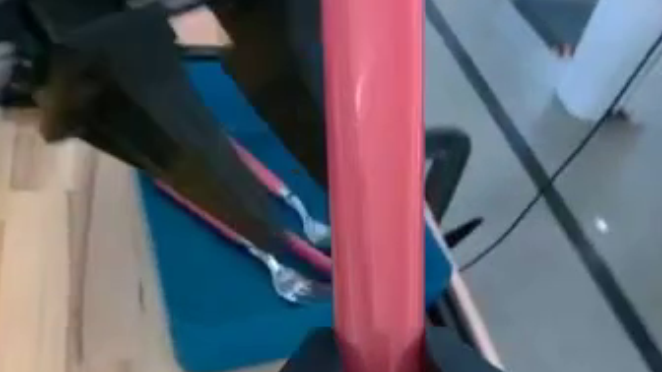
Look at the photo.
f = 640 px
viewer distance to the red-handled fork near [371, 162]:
3.7 inches
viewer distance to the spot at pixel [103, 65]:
6.5 inches
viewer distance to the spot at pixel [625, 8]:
79.6 inches
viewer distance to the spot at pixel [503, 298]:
63.4 inches
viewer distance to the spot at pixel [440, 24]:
101.5 inches
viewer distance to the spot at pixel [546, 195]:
76.4 inches
